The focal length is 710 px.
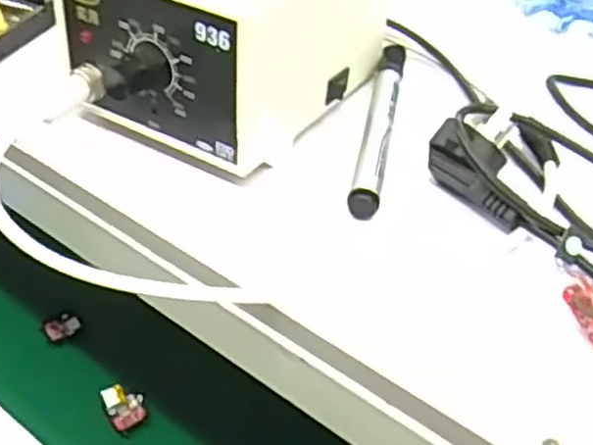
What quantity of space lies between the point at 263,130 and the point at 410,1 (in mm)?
141

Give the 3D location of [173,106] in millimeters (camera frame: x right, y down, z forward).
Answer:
(-58, -55, 337)

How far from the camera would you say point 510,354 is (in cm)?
28.2

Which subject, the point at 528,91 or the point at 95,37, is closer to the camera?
the point at 95,37

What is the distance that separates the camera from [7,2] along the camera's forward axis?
0.45 metres

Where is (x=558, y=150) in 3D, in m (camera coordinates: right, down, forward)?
(0.133, -0.037, 0.365)

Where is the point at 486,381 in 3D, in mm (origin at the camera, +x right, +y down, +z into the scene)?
(72, 61, 273)

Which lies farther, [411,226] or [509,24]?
[509,24]

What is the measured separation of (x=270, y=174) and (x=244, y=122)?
0.117 ft

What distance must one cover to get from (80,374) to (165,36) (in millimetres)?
519

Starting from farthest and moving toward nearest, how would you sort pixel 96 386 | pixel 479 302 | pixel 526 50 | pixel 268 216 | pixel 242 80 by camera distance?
pixel 96 386, pixel 526 50, pixel 242 80, pixel 268 216, pixel 479 302

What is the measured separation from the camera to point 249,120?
36.9 cm

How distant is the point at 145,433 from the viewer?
0.70 meters

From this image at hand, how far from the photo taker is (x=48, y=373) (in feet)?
2.46

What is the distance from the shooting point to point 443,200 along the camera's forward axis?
342 millimetres

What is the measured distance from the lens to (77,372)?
74.8 cm

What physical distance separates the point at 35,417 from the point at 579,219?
1.908 ft

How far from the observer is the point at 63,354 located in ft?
2.52

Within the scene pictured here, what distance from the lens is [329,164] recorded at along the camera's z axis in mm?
360

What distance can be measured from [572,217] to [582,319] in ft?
0.21

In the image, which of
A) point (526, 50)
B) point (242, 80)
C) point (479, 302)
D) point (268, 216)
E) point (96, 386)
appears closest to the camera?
point (479, 302)

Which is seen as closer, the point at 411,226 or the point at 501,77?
the point at 411,226

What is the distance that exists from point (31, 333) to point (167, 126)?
0.53 m
